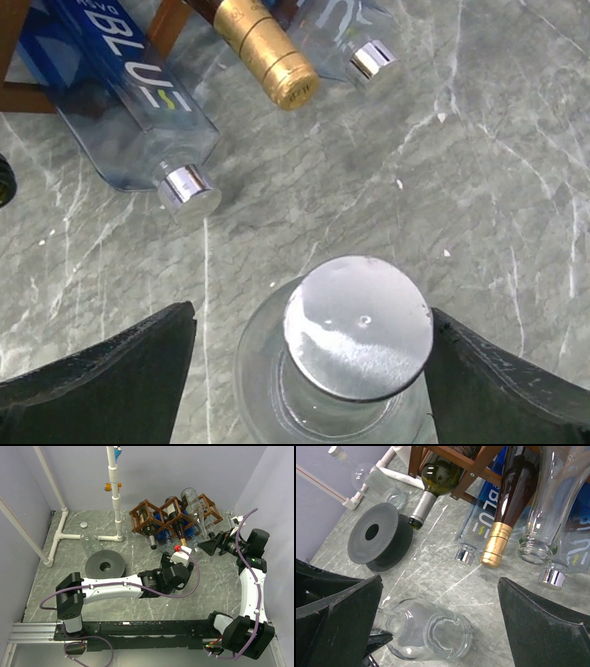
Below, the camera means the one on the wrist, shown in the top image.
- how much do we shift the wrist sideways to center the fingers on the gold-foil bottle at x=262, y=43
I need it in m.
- left 0.029 m
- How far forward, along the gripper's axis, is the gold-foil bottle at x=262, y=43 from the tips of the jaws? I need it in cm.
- approximately 16.6 cm
